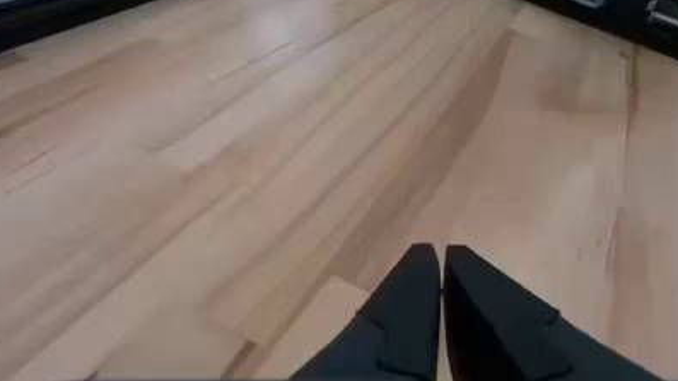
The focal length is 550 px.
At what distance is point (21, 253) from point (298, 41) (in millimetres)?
270

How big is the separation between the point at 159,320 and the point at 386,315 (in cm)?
18.2

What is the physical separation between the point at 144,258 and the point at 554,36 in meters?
0.50

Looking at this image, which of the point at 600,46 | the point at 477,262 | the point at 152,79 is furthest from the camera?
the point at 600,46

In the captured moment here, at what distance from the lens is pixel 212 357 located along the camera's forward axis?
225 mm

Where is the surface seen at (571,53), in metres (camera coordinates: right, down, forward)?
(0.246, -0.144, 0.557)

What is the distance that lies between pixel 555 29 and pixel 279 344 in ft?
1.70

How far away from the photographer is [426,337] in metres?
0.07

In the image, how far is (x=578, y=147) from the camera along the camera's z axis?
406 millimetres

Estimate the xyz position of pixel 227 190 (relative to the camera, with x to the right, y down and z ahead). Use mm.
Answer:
(-58, 0, 302)

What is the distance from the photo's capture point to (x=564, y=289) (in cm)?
28.6

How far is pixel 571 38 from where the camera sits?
1.948ft

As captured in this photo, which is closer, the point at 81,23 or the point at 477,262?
the point at 477,262

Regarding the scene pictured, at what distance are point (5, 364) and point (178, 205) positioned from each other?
0.330ft

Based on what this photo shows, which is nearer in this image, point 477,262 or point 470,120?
point 477,262

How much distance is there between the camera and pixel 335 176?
1.074ft

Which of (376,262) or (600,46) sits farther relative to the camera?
(600,46)

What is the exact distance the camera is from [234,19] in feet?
1.50

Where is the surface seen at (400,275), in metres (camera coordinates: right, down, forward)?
(0.010, 0.014, 0.090)

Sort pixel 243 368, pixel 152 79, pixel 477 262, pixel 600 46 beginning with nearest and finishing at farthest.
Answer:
pixel 477 262, pixel 243 368, pixel 152 79, pixel 600 46

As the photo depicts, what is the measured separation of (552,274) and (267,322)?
0.16 meters

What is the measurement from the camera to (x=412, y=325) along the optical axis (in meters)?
0.07

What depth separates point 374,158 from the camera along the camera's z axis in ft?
1.14
